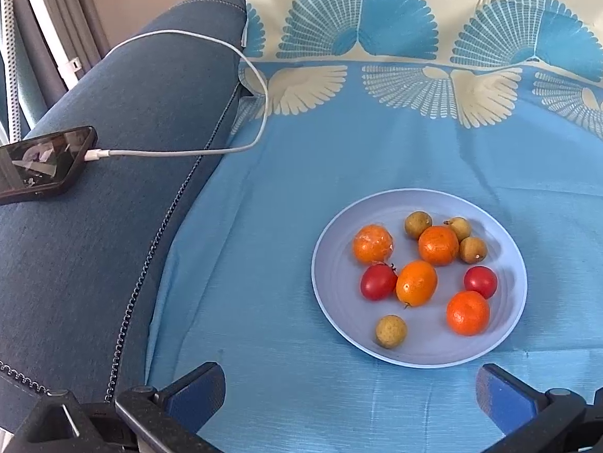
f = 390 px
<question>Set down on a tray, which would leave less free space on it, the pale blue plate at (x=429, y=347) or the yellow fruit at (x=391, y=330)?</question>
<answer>The pale blue plate</answer>
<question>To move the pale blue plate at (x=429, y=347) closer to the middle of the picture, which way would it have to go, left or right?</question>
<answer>Left</answer>
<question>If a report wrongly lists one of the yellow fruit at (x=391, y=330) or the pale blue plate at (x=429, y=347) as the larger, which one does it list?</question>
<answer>The yellow fruit</answer>
